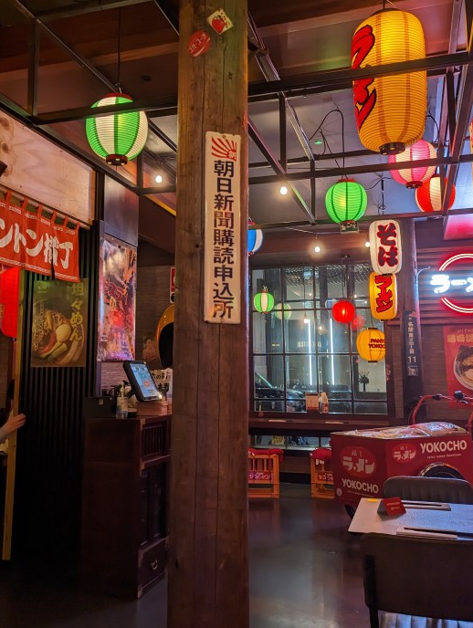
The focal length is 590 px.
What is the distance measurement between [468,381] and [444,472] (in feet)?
12.9

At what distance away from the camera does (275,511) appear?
26.8ft

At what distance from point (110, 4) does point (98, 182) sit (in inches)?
94.9

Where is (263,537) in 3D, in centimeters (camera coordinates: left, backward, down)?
(-30, -688, 250)

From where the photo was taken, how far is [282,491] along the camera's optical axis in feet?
31.7

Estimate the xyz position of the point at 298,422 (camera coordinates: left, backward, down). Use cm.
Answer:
(-103, -1023, 182)

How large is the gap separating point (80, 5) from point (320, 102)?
3.89 m

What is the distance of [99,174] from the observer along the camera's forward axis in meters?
6.17

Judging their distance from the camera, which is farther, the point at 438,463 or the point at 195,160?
the point at 438,463

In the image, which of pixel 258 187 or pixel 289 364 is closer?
pixel 258 187

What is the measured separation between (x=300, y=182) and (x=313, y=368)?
403 centimetres

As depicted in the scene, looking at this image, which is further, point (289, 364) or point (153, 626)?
point (289, 364)

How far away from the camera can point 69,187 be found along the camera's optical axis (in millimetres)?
5718

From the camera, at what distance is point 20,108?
3.96 m

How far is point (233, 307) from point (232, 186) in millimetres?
534

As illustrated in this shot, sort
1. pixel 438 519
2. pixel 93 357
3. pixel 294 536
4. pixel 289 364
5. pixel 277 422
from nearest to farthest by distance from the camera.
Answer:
pixel 438 519 < pixel 93 357 < pixel 294 536 < pixel 277 422 < pixel 289 364

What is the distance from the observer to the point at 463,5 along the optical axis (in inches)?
149

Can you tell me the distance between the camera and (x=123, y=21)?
16.1ft

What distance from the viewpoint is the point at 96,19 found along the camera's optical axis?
4970 millimetres

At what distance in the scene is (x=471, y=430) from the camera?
989 centimetres

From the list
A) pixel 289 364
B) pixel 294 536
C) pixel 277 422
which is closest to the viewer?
pixel 294 536

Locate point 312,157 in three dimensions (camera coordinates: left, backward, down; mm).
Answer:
(-755, -5840, -1558)

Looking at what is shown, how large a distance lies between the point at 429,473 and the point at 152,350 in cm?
552
